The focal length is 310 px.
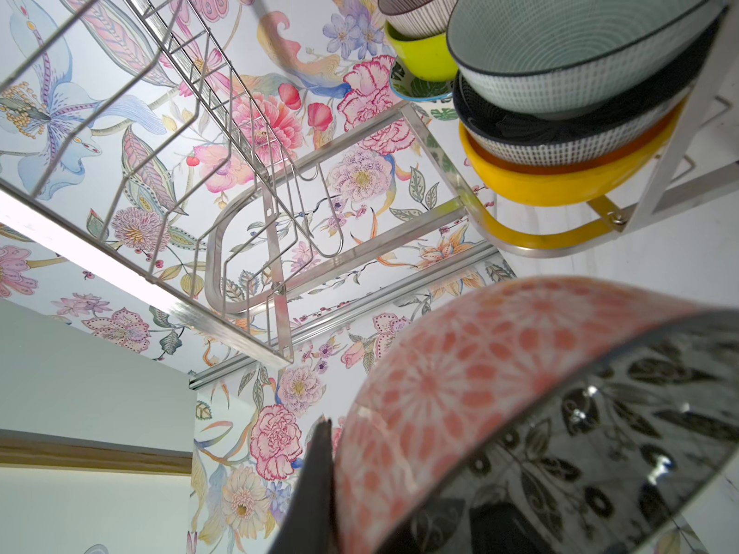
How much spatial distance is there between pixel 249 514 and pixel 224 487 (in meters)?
0.097

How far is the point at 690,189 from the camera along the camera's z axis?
8.20 inches

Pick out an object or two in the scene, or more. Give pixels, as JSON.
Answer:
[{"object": "pale celadon bowl", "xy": [570, 52]}]

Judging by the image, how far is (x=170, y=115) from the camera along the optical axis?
40.1 cm

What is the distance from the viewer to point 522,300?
0.066 m

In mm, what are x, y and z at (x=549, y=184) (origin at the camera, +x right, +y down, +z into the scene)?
(96, -47, 176)

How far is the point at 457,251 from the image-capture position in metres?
0.823

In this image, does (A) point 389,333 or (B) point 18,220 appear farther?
(A) point 389,333

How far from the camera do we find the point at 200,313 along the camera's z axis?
0.510 feet

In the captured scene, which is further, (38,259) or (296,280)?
(38,259)

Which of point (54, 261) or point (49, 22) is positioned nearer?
point (49, 22)

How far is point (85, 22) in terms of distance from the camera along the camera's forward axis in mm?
307

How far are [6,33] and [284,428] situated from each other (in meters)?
0.813

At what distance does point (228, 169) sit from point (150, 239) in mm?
209

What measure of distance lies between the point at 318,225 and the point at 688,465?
585 mm

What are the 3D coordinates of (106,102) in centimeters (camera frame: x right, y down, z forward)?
(-34.3, -21.3, 36.2)

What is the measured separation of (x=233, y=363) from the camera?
91.0cm

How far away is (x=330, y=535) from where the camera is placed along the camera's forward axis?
0.062 metres
